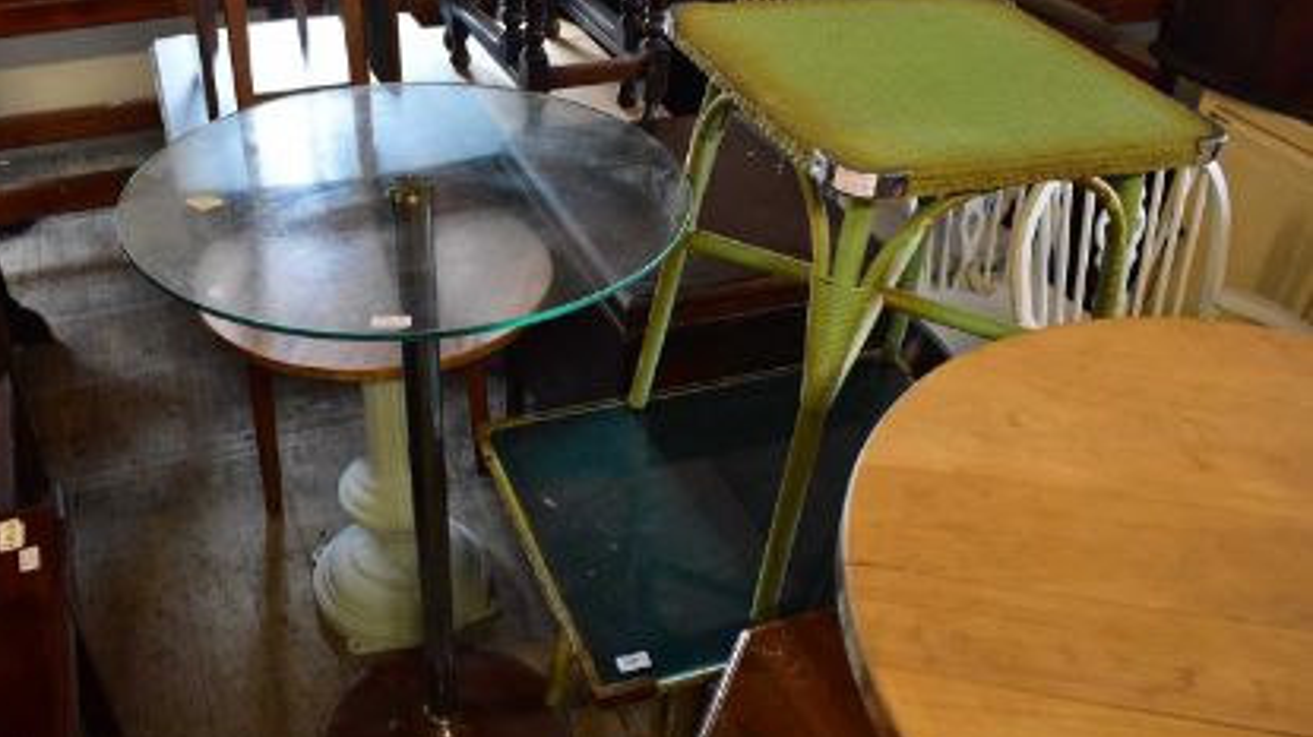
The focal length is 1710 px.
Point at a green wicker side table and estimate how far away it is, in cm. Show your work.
Position in the image: (903, 143)
Endpoints: (631, 390), (1061, 36)
Span in pixels = sqrt((1061 - 631)^2 + (390 - 36)^2) = 557 px
Actual span ≈ 68.0 cm
Distance from the camera = focal length * actual span / span in pixels = 1710 * 68.0 / 557 = 208.8 cm
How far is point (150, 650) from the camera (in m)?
3.066
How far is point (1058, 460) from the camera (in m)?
1.699
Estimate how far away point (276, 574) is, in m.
3.244
